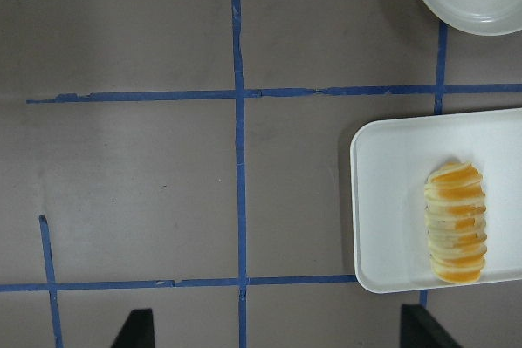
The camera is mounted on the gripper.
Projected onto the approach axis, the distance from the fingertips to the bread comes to 31 cm.
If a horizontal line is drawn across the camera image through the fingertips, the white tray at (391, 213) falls above it.
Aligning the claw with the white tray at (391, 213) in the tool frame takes 17 cm right and 4 cm down.
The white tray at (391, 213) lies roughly 39 cm from the fingertips.
